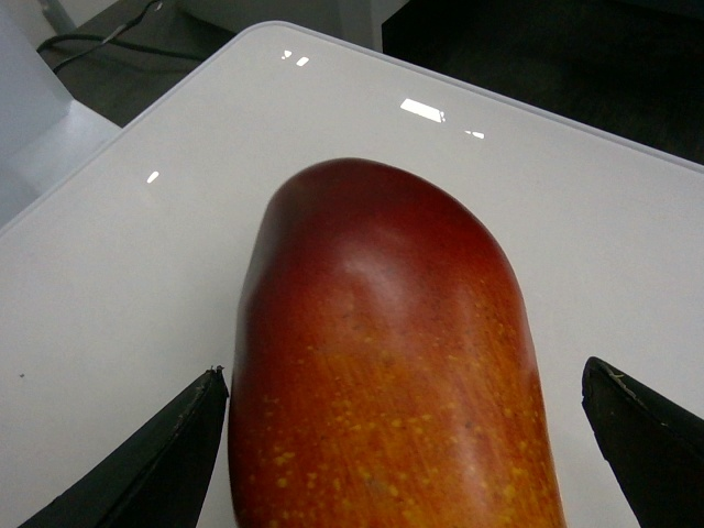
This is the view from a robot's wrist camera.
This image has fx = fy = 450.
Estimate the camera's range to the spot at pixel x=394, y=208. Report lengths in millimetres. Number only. 85
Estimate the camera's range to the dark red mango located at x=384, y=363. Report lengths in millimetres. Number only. 68
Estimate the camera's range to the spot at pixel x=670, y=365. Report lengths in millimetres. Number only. 134
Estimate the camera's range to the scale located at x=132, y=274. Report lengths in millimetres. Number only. 174
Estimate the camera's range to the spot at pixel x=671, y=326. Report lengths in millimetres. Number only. 140
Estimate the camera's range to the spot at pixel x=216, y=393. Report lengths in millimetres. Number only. 91
